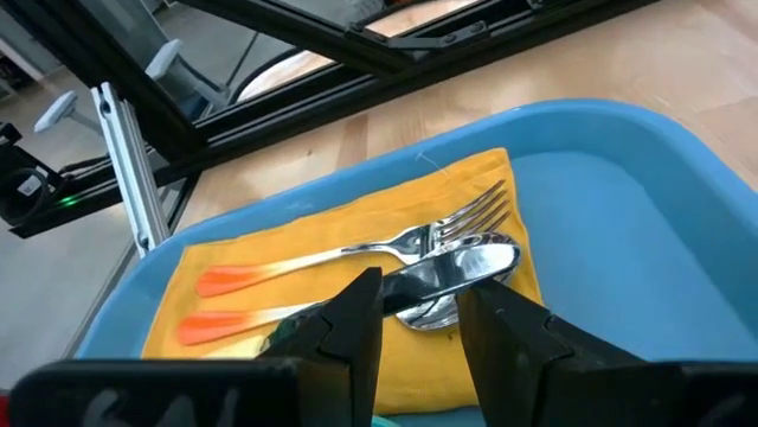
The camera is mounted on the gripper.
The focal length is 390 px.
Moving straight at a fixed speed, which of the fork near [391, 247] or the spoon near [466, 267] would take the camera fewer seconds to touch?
the spoon
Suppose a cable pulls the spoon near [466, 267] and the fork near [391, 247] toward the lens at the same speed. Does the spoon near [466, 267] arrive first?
yes
